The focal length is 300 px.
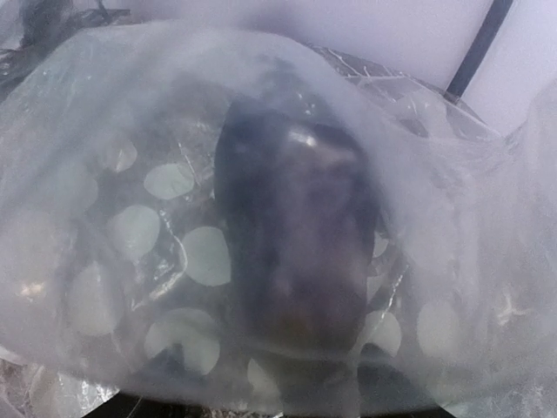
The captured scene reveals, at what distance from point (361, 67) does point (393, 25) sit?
0.18 metres

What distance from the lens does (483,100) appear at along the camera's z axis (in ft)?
1.71

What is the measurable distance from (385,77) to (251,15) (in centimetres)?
24.9

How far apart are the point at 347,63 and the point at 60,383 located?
0.49 metres

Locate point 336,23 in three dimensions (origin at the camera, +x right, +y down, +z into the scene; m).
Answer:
(0.123, -0.346, 0.473)

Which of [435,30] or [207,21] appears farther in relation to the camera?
[435,30]

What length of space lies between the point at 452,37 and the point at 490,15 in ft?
0.41

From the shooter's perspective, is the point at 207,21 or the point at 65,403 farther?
the point at 207,21

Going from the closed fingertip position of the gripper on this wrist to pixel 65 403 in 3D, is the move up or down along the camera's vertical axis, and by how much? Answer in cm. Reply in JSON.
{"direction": "down", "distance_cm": 1.8}

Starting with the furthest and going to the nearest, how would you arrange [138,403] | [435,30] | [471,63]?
[471,63] > [435,30] > [138,403]

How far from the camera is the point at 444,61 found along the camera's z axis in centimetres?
54.8

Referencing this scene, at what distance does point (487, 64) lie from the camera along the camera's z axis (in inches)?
19.59

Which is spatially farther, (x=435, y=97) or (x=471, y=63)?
(x=471, y=63)

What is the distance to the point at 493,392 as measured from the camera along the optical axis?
11.5 cm

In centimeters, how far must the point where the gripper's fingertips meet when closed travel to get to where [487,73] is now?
73.1

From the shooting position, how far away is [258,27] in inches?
17.88

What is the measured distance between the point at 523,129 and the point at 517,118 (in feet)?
0.09

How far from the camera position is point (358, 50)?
20.43 inches

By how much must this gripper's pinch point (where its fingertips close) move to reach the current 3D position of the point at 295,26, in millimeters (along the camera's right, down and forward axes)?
(44, -379, 370)

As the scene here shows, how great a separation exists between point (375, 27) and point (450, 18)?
0.19 meters

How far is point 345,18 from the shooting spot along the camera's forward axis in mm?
466

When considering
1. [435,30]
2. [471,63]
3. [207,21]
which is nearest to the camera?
[207,21]

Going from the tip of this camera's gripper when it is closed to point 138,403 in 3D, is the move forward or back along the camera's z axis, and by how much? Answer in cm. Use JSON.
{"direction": "back", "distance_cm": 3.4}

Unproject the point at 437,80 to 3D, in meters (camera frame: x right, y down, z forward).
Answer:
(0.397, -0.307, 0.588)

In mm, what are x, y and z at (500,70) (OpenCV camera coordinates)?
(501, -304, 464)

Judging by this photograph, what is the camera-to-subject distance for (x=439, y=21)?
472mm

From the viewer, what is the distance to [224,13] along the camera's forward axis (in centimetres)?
42.6
